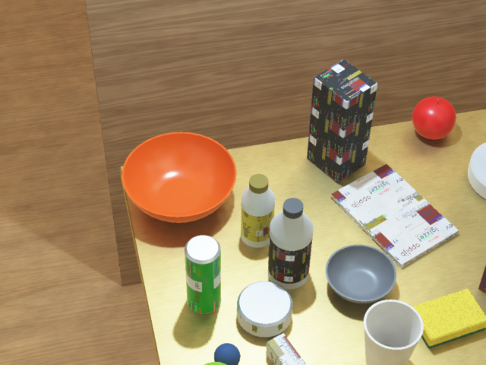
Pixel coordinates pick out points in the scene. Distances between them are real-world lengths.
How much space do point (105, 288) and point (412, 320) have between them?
3.875 feet

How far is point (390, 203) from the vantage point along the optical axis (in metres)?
1.71

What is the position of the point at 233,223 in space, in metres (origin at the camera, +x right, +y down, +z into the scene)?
(-0.016, 0.067, 1.691)

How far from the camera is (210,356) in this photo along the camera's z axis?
1519 mm

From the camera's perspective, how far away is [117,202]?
89.34 inches

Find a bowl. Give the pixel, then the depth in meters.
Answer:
[361, 273], 1.620 meters

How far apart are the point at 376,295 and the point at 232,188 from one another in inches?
11.40

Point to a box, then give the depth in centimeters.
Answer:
[341,120], 164.7 centimeters

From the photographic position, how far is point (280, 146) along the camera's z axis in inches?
71.29

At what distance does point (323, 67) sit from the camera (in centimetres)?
210.5

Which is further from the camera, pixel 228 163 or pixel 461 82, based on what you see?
pixel 461 82

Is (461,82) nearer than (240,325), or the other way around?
(240,325)

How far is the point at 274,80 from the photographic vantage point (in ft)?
6.89

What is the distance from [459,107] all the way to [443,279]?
767mm

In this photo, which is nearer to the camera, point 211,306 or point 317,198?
point 211,306

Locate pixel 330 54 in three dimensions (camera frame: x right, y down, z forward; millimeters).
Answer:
(179, -262, 2083)

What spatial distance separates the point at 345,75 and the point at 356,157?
161mm

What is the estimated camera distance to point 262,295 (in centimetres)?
155.1

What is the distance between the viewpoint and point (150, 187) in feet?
5.68
